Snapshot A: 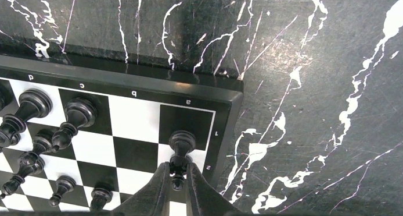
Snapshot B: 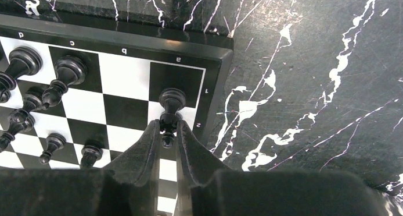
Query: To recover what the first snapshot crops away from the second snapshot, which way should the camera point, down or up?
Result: down
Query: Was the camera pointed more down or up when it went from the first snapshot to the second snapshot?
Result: down
